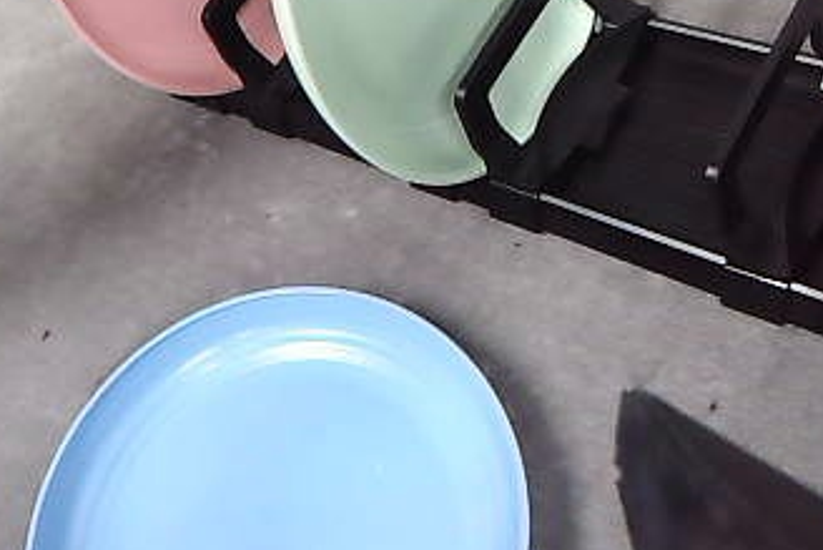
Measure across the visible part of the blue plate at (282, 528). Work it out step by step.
Real span ~ 19.1 cm
Opposite edges: (31, 527), (528, 527)
Span in pixels = 528 - 31 = 497 px
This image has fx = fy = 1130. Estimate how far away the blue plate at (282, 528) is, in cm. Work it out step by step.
Distance from the camera = focal length * real span / span in pixels = 1130 * 19.1 / 497 = 43.4 cm
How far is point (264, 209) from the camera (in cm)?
54.8
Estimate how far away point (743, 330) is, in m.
0.43
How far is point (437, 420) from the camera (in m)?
0.44
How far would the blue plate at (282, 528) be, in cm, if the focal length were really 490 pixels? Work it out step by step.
Distance from the camera = focal length * real span / span in pixels = 490 * 19.1 / 497 = 18.8 cm
